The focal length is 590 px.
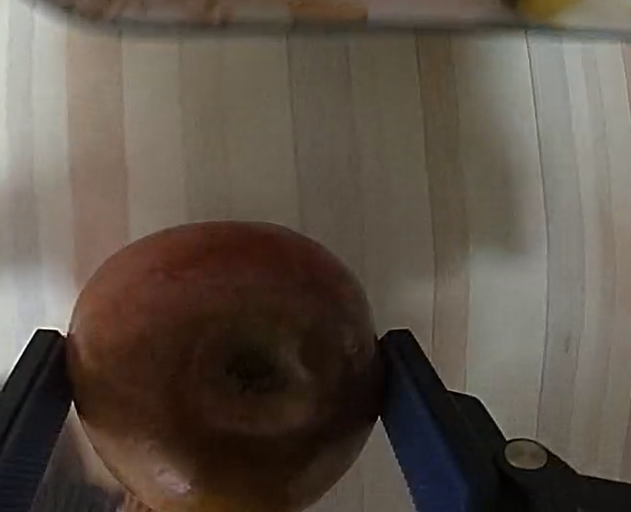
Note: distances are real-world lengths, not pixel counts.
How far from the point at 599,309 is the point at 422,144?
0.286 feet

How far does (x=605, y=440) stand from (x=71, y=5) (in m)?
0.219

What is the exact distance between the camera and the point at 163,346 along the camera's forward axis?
0.090 metres

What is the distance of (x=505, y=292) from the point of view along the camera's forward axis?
173mm

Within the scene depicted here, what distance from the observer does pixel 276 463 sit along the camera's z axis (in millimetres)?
92

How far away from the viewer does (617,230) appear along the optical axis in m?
0.183

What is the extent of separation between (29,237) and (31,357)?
2.25 inches

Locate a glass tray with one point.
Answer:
(407, 19)

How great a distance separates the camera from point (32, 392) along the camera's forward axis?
8.3 centimetres

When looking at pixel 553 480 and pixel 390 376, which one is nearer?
pixel 553 480

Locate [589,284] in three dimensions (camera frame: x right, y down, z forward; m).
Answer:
(0.092, 0.012, 0.182)

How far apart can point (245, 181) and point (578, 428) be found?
0.470 ft

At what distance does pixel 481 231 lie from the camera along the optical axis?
16.9cm

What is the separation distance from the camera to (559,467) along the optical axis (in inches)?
2.98

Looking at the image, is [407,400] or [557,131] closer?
[407,400]

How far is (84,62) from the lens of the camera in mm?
138

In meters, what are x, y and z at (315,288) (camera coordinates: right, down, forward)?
(0.000, 0.006, 0.100)

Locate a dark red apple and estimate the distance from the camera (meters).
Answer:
(225, 367), 0.091 meters
